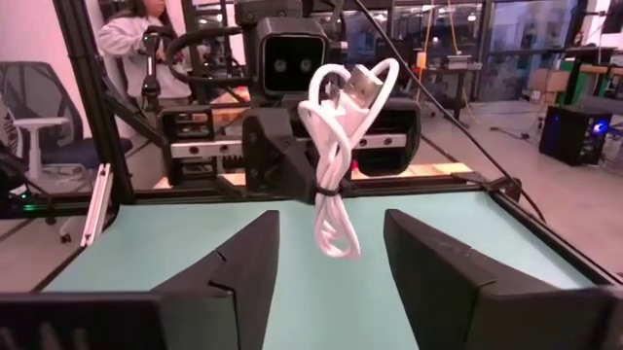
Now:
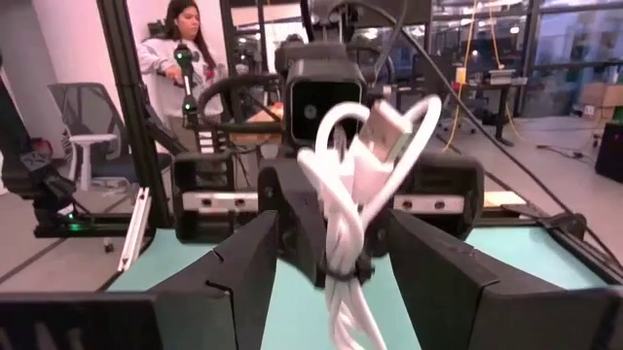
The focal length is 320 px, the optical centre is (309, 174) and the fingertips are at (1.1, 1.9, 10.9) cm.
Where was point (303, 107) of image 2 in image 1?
[273, 61]
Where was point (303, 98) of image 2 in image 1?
[273, 53]
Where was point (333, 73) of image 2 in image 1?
[299, 30]
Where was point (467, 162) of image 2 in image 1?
[411, 106]
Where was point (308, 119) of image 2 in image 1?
[278, 72]
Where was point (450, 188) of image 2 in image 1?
[396, 128]
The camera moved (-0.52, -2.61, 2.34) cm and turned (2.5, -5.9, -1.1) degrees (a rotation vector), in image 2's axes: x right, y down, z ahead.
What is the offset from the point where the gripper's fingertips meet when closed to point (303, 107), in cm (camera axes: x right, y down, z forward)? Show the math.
In image 1: (273, 61)
Lens distortion: small
With the camera's turn undone = (273, 61) rotated by (-2.5, 5.9, 1.1) degrees = (308, 77)
Disparity in y = 77 − 107 = -30 px
Pixels from centre = 77 − 174 = -97 px
Depth = (focal length × move down − pixels from centre × move ahead) ÷ disparity = (320 × (-2.61) − (-97) × 2.34) ÷ (-30) = (-835.2 − (-226.98)) ÷ (-30) = -608.22 ÷ (-30) = 20.3 cm
Right of the camera = (x − centre x) × depth ÷ focal length = (303 − 309) × 20.3 ÷ 320 = -0.4 cm
Down from the camera = (y − centre y) × depth ÷ focal length = (107 − 174) × 20.3 ÷ 320 = -4.3 cm
Offset = (right, down, depth) − fingertips = (-0.4, -4.3, 20.3) − (1.1, 1.9, 10.9) = (-1.5, -6.2, 9.4) cm
Is that point where the fingertips would close? no
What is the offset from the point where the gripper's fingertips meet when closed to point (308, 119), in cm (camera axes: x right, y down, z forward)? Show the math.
In image 1: (278, 72)
Lens distortion: small
With the camera's turn undone = (278, 72) rotated by (-2.5, 5.9, 1.1) degrees = (313, 87)
Disparity in y = 87 − 119 = -32 px
Pixels from centre = 87 − 174 = -87 px
Depth = (focal length × move down − pixels from centre × move ahead) ÷ disparity = (320 × (-2.61) − (-87) × 2.34) ÷ (-32) = (-835.2 − (-203.58)) ÷ (-32) = -631.62 ÷ (-32) = 19.7 cm
Right of the camera = (x − centre x) × depth ÷ focal length = (308 − 309) × 19.7 ÷ 320 = -0.1 cm
Down from the camera = (y − centre y) × depth ÷ focal length = (119 − 174) × 19.7 ÷ 320 = -3.4 cm
Offset = (right, down, depth) − fingertips = (-0.1, -3.4, 19.7) − (1.1, 1.9, 10.9) = (-1.2, -5.3, 8.8) cm
Is that point where the fingertips would close? no
